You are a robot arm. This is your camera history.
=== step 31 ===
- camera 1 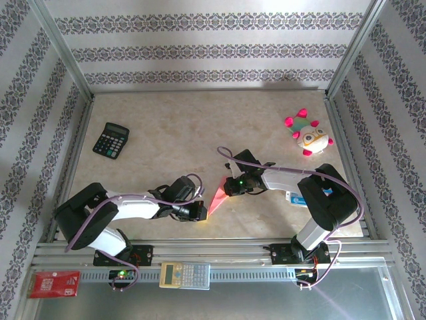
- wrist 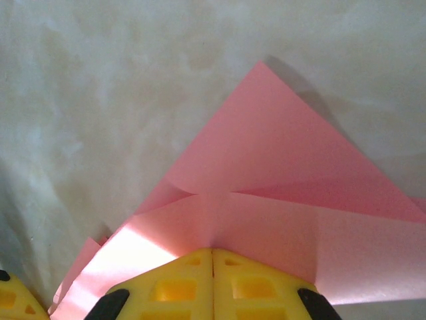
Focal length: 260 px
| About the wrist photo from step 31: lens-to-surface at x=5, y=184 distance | 15.4 cm |
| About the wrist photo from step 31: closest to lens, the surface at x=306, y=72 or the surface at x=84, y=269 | the surface at x=306, y=72 |
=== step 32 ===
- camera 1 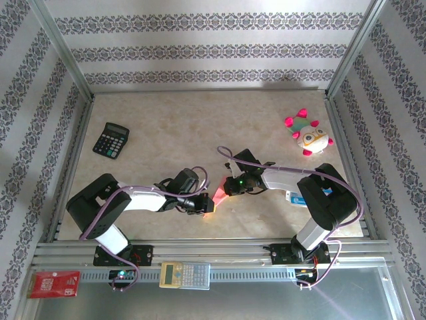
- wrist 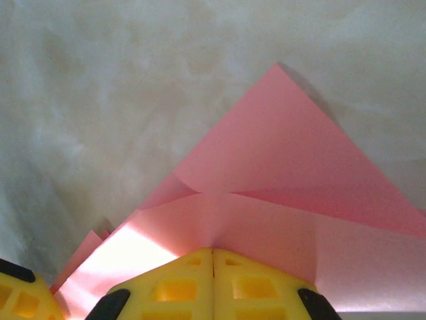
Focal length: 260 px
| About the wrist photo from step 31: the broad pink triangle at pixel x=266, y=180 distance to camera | 7.9 cm |
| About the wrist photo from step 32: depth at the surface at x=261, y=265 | 7.6 cm |
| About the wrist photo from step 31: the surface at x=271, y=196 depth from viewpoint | 7.9 cm |
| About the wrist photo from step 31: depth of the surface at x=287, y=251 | 7.9 cm |
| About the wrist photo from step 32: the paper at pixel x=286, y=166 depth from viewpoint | 7.3 cm |
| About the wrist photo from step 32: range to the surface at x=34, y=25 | 12.1 cm |
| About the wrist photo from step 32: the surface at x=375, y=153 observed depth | 6.6 cm |
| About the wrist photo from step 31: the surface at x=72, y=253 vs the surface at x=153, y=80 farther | the surface at x=72, y=253 |
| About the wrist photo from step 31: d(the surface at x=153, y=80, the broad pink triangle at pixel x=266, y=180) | 5.4 cm |
